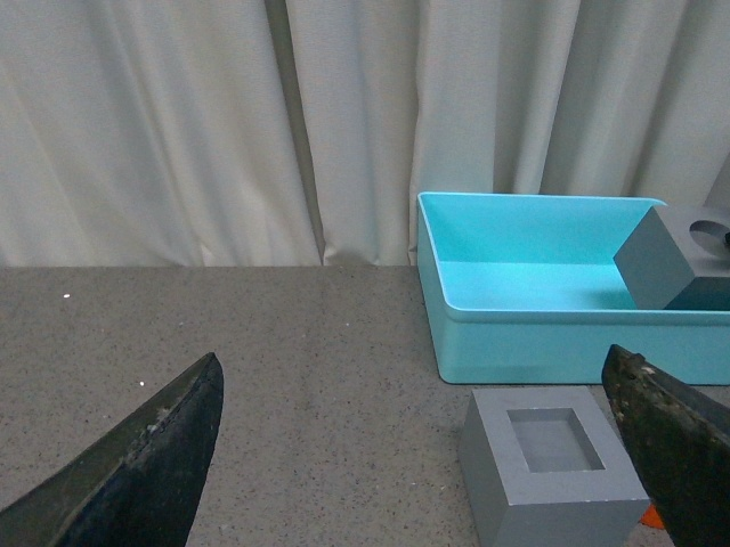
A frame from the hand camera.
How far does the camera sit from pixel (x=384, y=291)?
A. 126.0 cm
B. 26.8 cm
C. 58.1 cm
C. 58.1 cm
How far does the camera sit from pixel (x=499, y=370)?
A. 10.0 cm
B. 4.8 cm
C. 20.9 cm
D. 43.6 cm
D. 43.6 cm
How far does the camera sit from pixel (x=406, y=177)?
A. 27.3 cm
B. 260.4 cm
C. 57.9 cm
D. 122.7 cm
C. 57.9 cm
